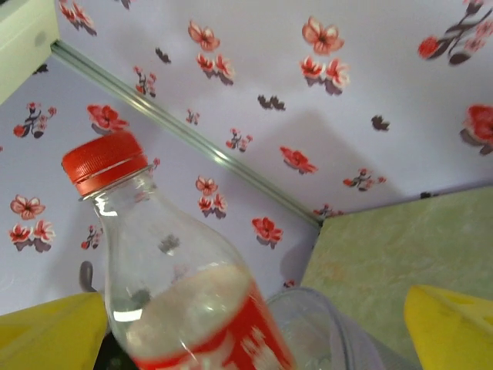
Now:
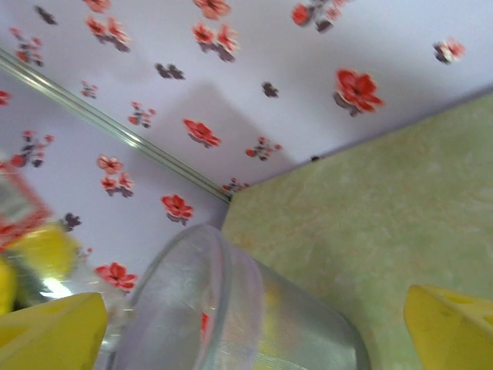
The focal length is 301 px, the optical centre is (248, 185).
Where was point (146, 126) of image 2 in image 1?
[242, 150]
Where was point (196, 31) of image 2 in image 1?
[303, 66]
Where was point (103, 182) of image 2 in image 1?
[200, 203]
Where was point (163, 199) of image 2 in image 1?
[254, 221]
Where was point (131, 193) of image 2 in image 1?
[224, 215]
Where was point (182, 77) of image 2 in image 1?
[283, 108]
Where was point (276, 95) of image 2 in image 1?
[386, 129]
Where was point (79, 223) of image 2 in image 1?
[178, 244]
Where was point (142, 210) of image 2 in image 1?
[234, 231]
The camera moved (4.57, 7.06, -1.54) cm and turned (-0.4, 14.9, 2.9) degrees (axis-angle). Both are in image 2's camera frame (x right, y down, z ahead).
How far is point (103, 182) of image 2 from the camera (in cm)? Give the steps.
Match in image 1: (200, 203)
Lens distortion: small
Without the rotation = (200, 203) rotated by (0.4, -14.9, -2.9) degrees = (115, 207)
Shift in y = 207 - 182 = 25 px
Pixels from centre = 207 - 185 = 22 px
Depth = (focal length * move down - pixels from centre * move ahead) / shift = (301 * 7.06 - 22 * (-1.54)) / 25 = (2125.06 - (-33.88)) / 25 = 2158.94 / 25 = 86.4 cm
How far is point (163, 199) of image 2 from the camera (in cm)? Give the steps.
Match in image 1: (254, 221)
Lens distortion: small
Without the rotation = (254, 221) rotated by (0.4, -14.9, -2.9) degrees = (176, 222)
Shift in y = 222 - 199 = 23 px
Pixels from centre = 222 - 185 = 37 px
Depth = (focal length * move down - pixels from centre * move ahead) / shift = (301 * 7.06 - 37 * (-1.54)) / 23 = (2125.06 - (-56.98)) / 23 = 2182.04 / 23 = 94.9 cm
